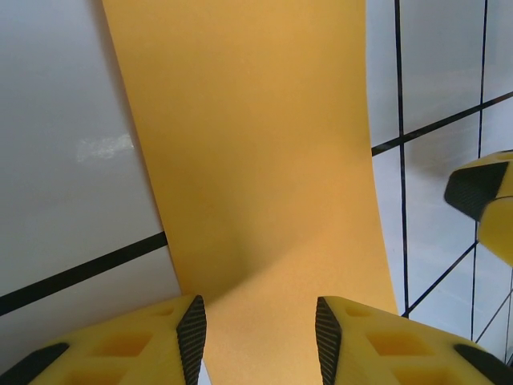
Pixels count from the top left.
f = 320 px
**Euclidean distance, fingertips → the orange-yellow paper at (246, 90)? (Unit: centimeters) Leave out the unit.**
6.5

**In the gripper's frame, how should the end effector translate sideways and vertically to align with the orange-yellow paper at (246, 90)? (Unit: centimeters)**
0.4 left, 5.8 up

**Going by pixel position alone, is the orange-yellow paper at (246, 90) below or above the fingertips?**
above

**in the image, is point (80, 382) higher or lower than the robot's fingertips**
lower

